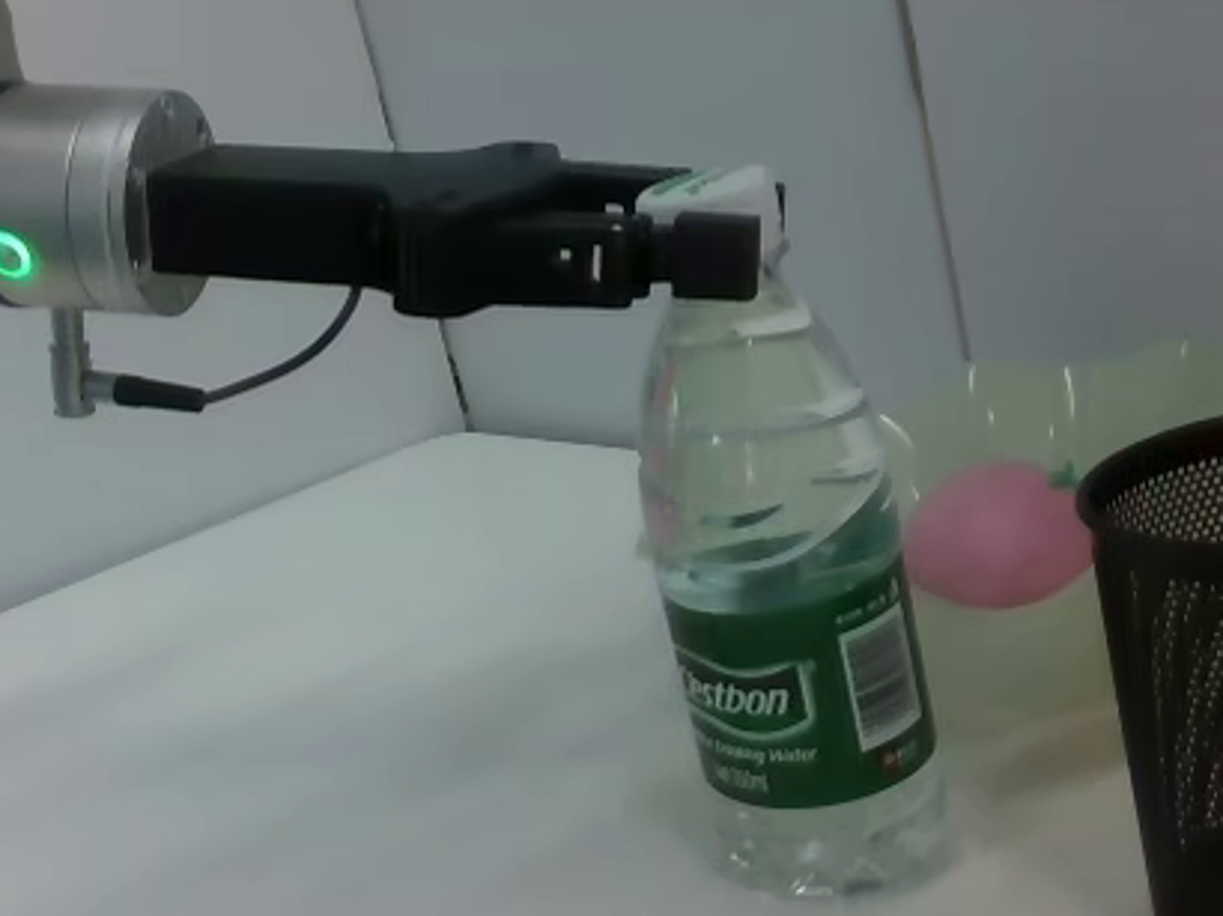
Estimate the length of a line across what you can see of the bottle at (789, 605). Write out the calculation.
Physical span ≈ 17.9 cm
Endpoints: (700, 175), (849, 894)
Span in pixels = √((849 - 700)² + (894 - 175)²) = 734 px
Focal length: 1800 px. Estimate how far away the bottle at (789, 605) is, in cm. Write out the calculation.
Distance = focal length · physical span / span in pixels = 1800 · 17.9 / 734 = 43.9 cm
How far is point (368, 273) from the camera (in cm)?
43.5
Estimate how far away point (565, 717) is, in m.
0.61
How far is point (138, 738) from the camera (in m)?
0.70
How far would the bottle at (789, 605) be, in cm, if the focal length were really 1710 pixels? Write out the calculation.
Distance = focal length · physical span / span in pixels = 1710 · 17.9 / 734 = 41.7 cm
